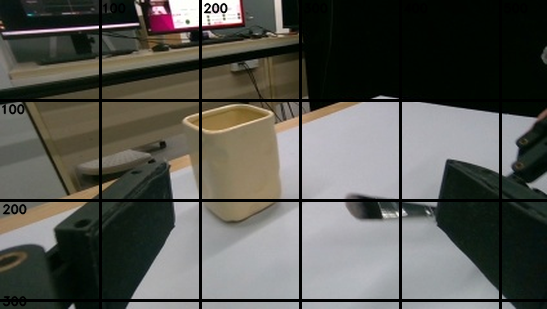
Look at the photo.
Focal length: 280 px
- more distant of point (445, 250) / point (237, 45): point (237, 45)
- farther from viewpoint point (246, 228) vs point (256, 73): point (256, 73)
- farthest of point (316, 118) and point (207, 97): point (207, 97)
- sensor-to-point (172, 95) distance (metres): 1.43
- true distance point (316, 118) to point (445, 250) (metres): 0.47
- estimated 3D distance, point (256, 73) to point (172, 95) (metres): 0.52
